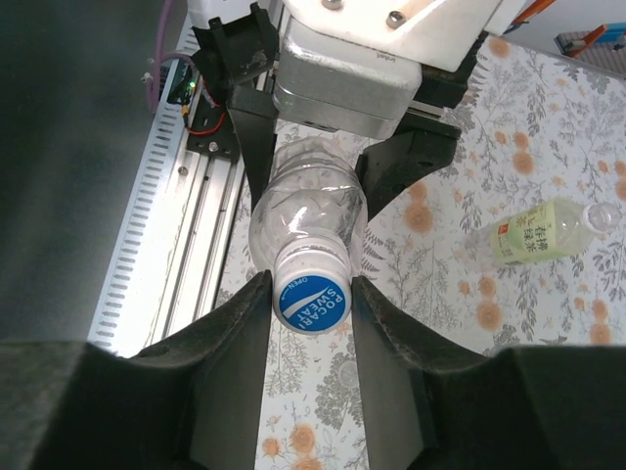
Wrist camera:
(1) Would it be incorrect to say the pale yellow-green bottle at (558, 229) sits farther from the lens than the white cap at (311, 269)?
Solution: No.
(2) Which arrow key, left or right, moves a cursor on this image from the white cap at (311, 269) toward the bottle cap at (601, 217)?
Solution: Right.
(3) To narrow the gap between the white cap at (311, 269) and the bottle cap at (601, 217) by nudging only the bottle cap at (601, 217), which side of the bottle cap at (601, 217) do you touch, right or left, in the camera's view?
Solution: Right.
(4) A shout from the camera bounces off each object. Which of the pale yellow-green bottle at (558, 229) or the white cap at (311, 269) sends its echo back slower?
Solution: The pale yellow-green bottle.
